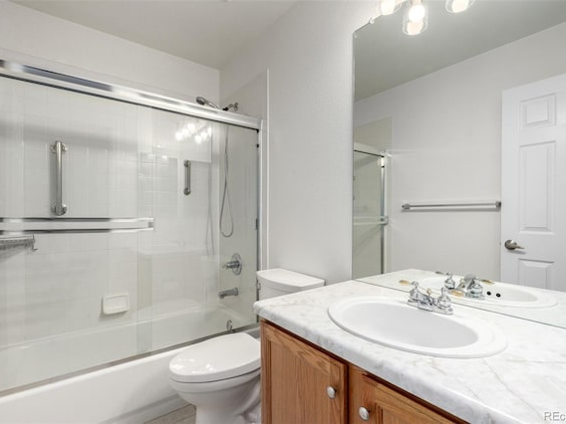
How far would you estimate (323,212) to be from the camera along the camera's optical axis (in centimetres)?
155

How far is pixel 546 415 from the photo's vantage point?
0.43 m

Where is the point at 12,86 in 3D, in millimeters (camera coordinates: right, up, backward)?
(-1493, 697, -1569)

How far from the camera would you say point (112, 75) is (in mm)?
2154

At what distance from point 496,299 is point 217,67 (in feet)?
8.85

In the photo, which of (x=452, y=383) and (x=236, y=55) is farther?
(x=236, y=55)

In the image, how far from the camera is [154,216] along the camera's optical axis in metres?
2.07

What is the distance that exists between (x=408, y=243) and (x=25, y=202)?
2261 mm

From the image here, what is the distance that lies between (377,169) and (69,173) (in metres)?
1.98

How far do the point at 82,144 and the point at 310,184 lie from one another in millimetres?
1614

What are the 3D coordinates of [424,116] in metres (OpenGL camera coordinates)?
(0.57, 0.38, -1.10)

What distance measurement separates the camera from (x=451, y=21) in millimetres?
1051

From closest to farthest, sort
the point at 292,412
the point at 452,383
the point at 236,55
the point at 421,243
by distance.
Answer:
the point at 452,383 < the point at 292,412 < the point at 421,243 < the point at 236,55

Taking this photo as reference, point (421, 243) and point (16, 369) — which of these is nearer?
point (421, 243)

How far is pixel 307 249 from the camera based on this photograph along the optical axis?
166 centimetres

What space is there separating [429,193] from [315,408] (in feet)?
2.79

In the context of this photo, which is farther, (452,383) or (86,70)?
(86,70)

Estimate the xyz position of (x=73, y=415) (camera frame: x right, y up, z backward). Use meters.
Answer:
(-1.02, -0.99, -1.37)

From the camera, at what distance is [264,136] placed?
6.69ft

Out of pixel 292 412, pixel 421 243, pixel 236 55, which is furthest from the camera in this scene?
pixel 236 55

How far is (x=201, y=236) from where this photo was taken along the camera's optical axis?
2.30 m

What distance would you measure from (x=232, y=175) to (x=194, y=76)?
1048mm

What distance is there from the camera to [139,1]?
1.77 metres
